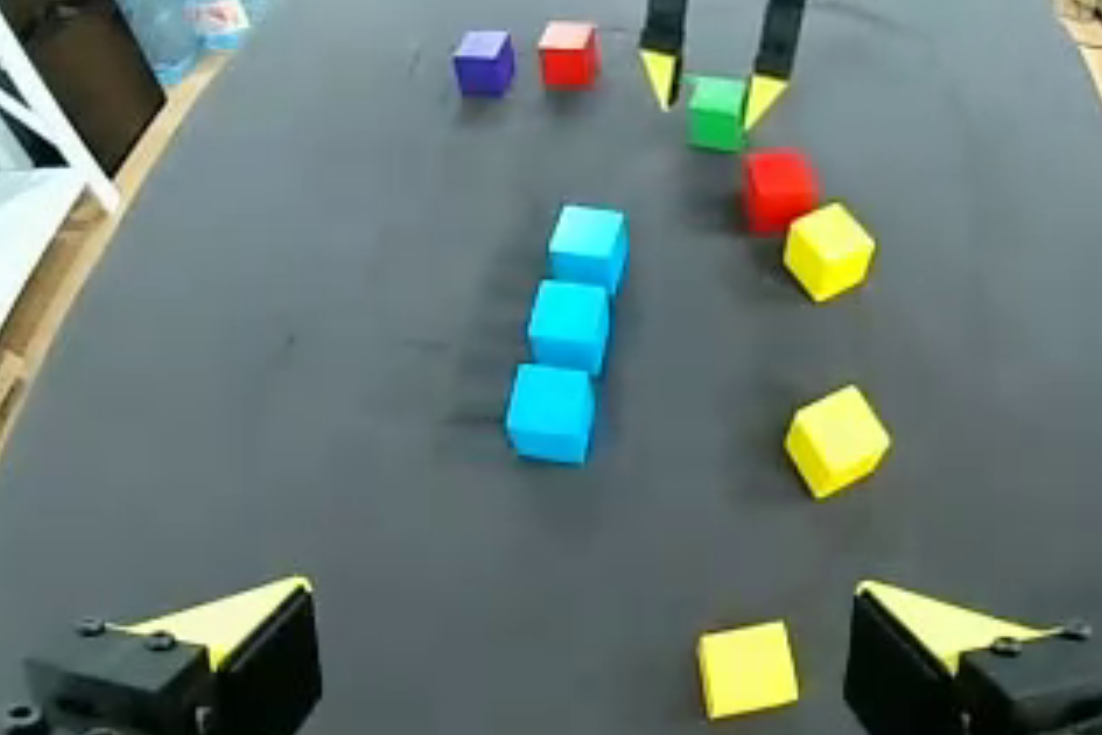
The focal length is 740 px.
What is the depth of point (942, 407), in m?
0.31
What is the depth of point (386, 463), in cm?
32.7
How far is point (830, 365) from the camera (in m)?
0.33
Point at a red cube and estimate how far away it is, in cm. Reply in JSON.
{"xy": [781, 194], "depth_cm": 35.7}
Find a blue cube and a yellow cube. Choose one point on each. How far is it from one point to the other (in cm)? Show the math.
Blue cube: at (551, 411), depth ≈ 30.4 cm
Yellow cube: at (837, 439), depth ≈ 28.0 cm
Difference in the image plane ≈ 11.6 cm
Depth difference = 30.4 − 28.0 = 2.4 cm
Total distance = √(difference in the image plane² + depth difference²) = √(11.6² + 2.4²) = 11.8 cm
